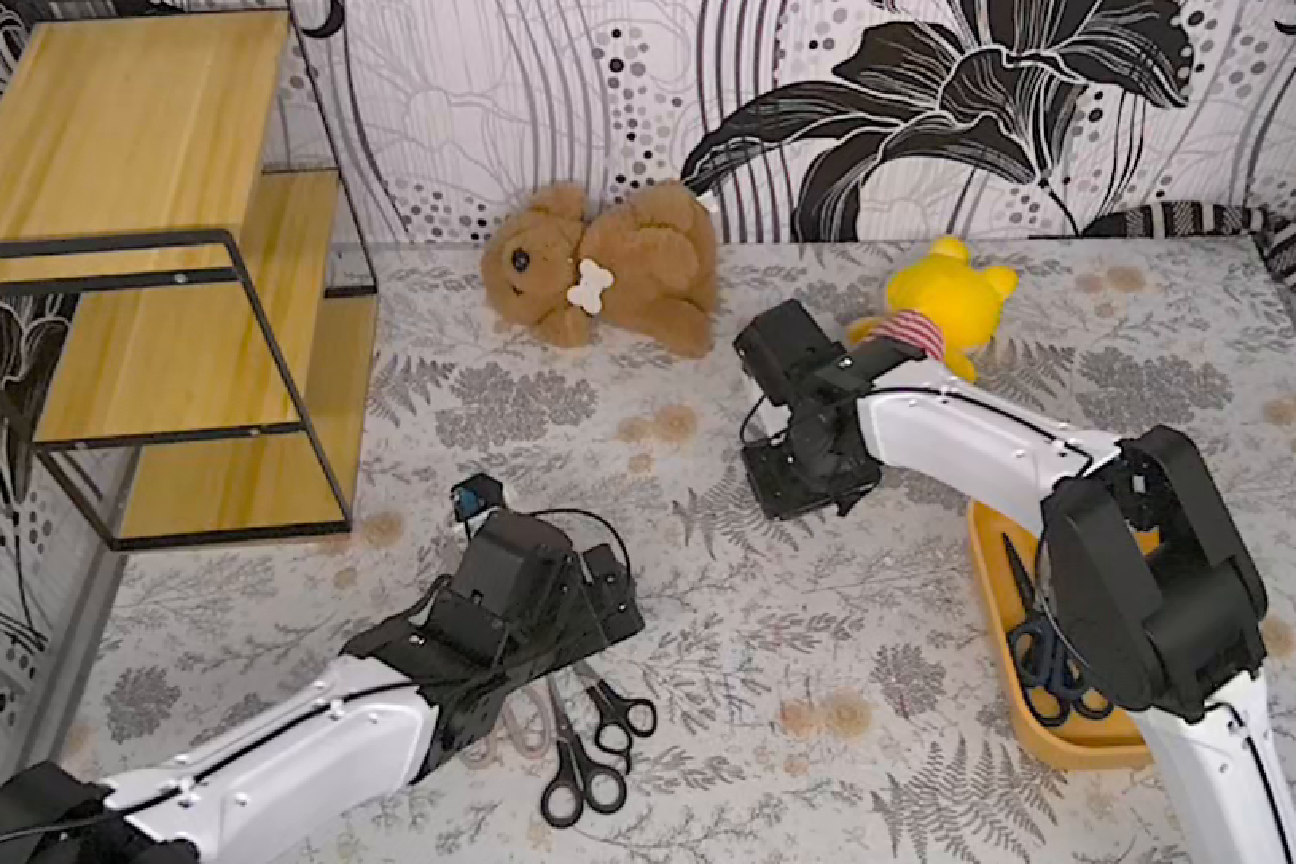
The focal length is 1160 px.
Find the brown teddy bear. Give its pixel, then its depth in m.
(645, 272), 1.080 m
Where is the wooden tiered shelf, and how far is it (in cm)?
(172, 171), 80.8 cm
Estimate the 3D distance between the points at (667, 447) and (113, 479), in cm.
52.4
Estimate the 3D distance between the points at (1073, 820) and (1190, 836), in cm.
23.1
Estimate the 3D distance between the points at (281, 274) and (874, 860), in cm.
66.2
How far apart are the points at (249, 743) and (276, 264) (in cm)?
54.7
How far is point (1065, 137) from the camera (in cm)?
117.4
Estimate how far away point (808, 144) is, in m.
1.190
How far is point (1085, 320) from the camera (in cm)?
117.3
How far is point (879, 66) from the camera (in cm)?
110.8
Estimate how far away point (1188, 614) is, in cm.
60.4
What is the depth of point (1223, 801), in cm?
61.9
